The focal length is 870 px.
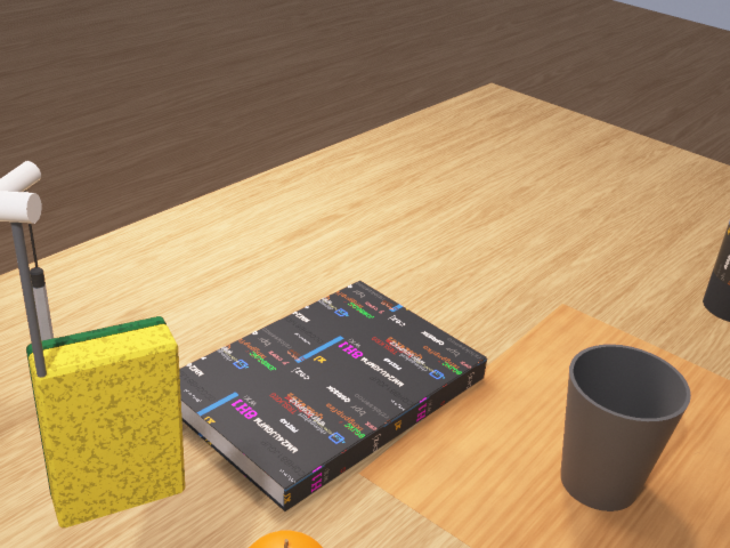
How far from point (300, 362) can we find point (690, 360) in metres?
0.38

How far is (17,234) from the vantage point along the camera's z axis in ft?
1.06

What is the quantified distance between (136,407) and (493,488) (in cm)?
36.8

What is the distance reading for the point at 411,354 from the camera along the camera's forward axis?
0.78 meters

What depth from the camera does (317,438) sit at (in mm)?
679

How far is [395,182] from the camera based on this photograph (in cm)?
111.6

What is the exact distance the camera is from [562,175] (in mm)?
1168

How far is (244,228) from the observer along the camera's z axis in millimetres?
990

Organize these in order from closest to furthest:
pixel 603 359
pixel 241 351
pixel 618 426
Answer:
pixel 618 426 → pixel 603 359 → pixel 241 351

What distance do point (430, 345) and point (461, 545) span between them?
20.7cm

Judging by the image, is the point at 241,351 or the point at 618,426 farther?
the point at 241,351

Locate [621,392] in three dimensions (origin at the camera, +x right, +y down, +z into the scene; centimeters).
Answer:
(20.2, 9.3, 68.7)

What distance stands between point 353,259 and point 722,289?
385 millimetres

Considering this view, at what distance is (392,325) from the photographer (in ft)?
2.66

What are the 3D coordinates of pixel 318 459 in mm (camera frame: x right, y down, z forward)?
(-35, 141, 660)

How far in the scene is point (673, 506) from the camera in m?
0.68

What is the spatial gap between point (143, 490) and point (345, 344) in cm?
37.5

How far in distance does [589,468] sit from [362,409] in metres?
0.18

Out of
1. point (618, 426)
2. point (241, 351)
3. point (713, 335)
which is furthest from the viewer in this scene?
point (713, 335)

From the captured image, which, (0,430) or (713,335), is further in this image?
(713,335)

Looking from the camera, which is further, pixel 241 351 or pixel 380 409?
pixel 241 351

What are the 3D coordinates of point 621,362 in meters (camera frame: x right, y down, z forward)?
(0.199, 0.069, 0.677)

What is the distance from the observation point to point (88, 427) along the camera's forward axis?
0.39 meters
